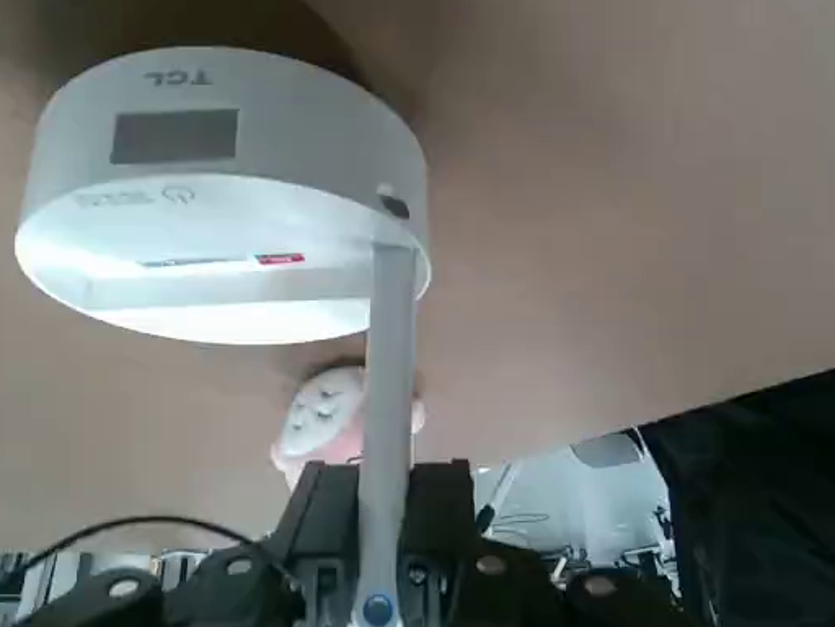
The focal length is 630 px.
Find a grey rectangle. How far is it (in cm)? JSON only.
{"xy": [185, 136], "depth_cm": 13.5}
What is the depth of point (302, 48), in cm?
18.4
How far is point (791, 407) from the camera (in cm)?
70.7
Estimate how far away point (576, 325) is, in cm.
34.9
